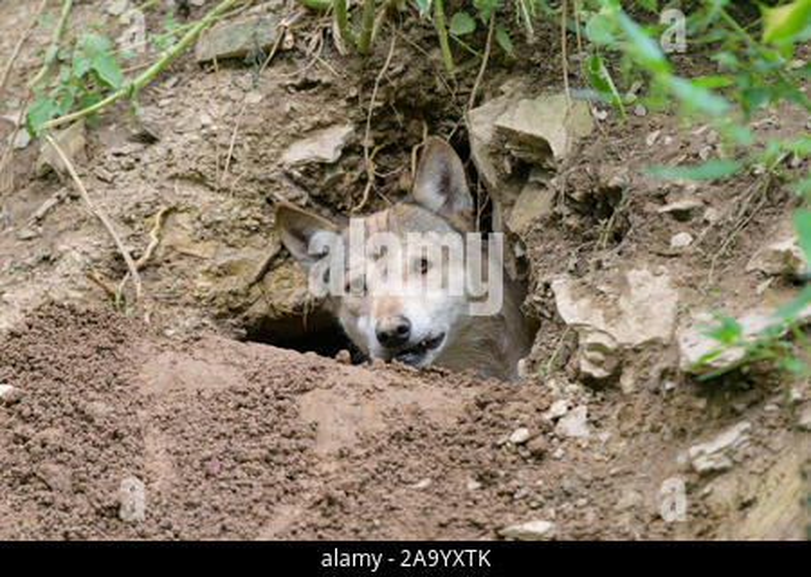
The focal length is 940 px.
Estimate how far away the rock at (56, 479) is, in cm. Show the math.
Opposite edges: (36, 474), (71, 474)
Actual size ≈ 12.7 cm
Size in pixels = 71 - 36 = 35 px
Depth = focal length * actual size / size in pixels = 940 * 12.7 / 35 = 341.1 cm
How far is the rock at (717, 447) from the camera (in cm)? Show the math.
Opposite edges: (688, 460), (751, 428)
Actual size ≈ 20.5 cm
Size in pixels = sqrt((751 - 688)^2 + (460 - 428)^2) = 71 px
Depth = focal length * actual size / size in pixels = 940 * 20.5 / 71 = 271.4 cm
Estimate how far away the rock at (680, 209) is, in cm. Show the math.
Opposite edges: (660, 214), (701, 200)
Actual size ≈ 16.9 cm
Size in pixels = sqrt((701 - 660)^2 + (214 - 200)^2) = 43 px
Depth = focal length * actual size / size in pixels = 940 * 16.9 / 43 = 369.4 cm
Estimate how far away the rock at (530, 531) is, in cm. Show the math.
Opposite edges: (500, 530), (555, 530)
Actual size ≈ 16.7 cm
Size in pixels = 555 - 500 = 55 px
Depth = focal length * actual size / size in pixels = 940 * 16.7 / 55 = 285.4 cm
